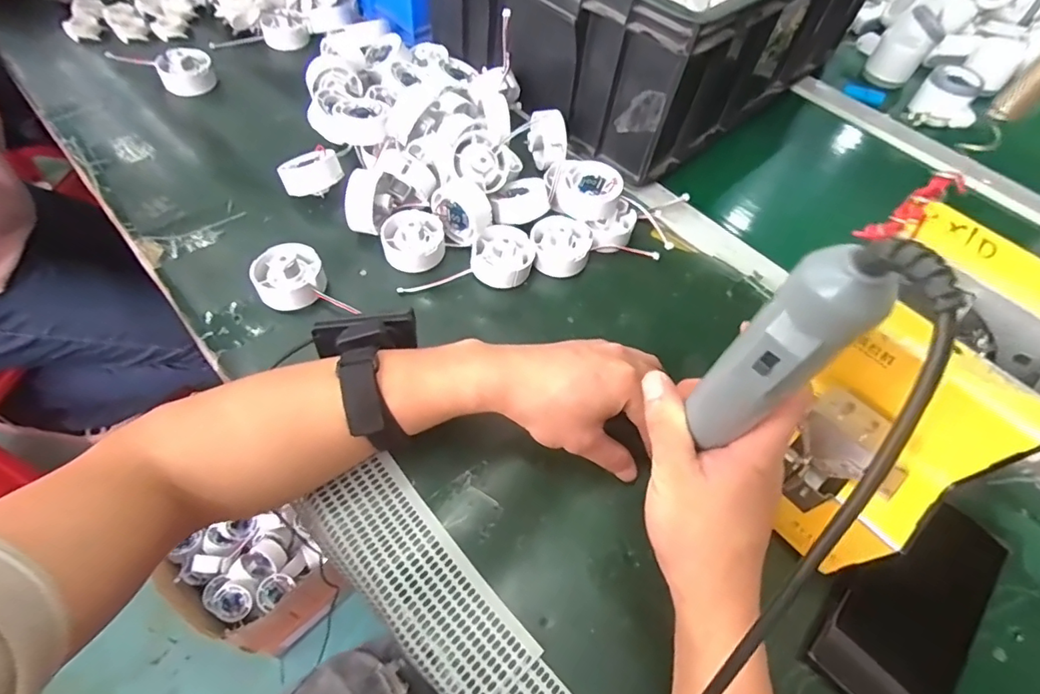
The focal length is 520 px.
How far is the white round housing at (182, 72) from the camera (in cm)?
60.3
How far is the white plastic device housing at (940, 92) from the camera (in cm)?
65.9
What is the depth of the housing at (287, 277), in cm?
43.9
